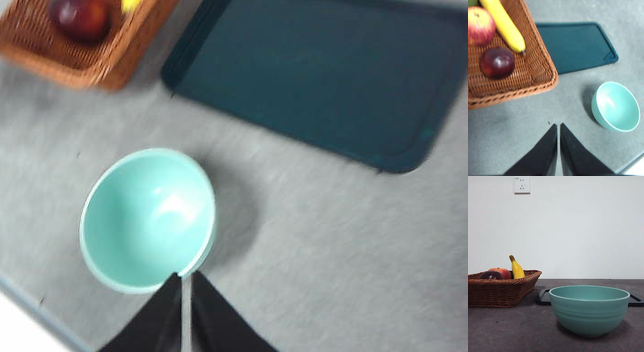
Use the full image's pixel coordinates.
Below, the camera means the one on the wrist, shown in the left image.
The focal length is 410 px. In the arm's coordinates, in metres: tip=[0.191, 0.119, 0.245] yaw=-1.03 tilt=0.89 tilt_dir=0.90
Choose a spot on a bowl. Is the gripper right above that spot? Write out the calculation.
Bowl: at (146, 220)
Going straight down, the gripper lands at: (300, 345)
Gap right in the picture ≈ -0.129 m
Gap up in the picture ≈ 0.112 m
Picture right, in the arm's axes = (cos(yaw), sin(yaw)) = (cos(-1.03), sin(-1.03)) = (0.515, -0.857)
Picture up, in the arm's axes = (-sin(yaw), cos(yaw)) = (0.857, 0.515)
Move = gap right × picture right + gap up × picture up = -0.129 × (0.515, -0.857) + 0.112 × (0.857, 0.515) = (0.030, 0.168) m
New position = tip + move = (0.191, 0.119) + (0.030, 0.168) = (0.221, 0.287) m
Distance to move = √(0.030² + 0.168²) = 0.171 m
Lined up (within 0.02 m)? 0.171 ≥ 0.02, so no
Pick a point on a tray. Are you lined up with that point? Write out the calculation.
Tray: at (312, 63)
Going straight down, the gripper lands at: (300, 345)
Gap right in the picture ≈ 0.041 m
Gap up in the picture ≈ 0.243 m
Picture right, in the arm's axes = (cos(yaw), sin(yaw)) = (cos(-1.03), sin(-1.03)) = (0.515, -0.857)
Picture up, in the arm's axes = (-sin(yaw), cos(yaw)) = (0.857, 0.515)
Move = gap right × picture right + gap up × picture up = 0.041 × (0.515, -0.857) + 0.243 × (0.857, 0.515) = (0.229, 0.090) m
New position = tip + move = (0.191, 0.119) + (0.229, 0.090) = (0.420, 0.209) m
Distance to move = √(0.229² + 0.090²) = 0.246 m
Lined up (within 0.02 m)? 0.246 ≥ 0.02, so no
